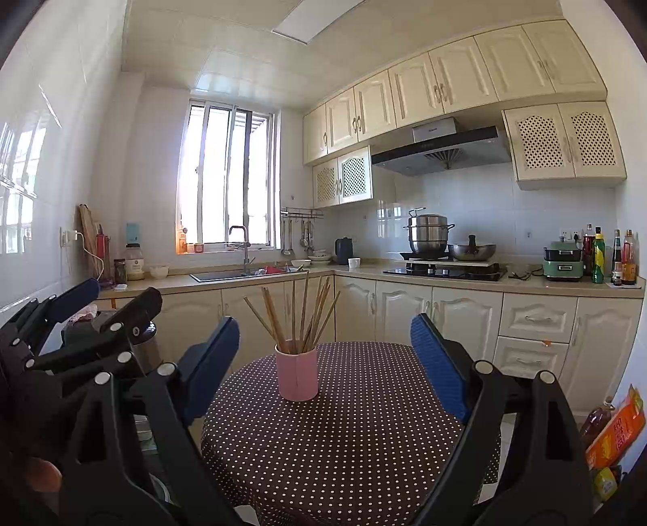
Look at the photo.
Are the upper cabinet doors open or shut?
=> The upper cabinet doors are shut.
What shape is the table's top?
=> Round
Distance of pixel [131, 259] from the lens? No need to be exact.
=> ~1.3 m
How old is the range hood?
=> The photo can't show how old the range hood is.
